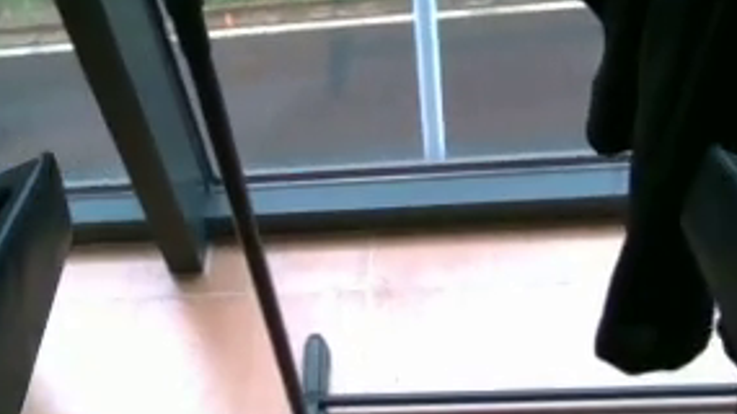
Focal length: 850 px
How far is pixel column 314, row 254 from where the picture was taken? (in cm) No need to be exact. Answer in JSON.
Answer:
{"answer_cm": 152}
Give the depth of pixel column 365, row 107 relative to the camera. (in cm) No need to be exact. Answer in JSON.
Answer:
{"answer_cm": 148}
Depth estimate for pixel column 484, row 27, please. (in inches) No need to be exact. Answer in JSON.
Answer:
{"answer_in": 53}
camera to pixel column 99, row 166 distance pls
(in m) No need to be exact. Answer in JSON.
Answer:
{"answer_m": 1.59}
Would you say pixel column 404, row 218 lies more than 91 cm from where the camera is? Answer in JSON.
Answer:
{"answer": true}
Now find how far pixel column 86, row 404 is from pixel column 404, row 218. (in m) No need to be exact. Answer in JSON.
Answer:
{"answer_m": 0.64}
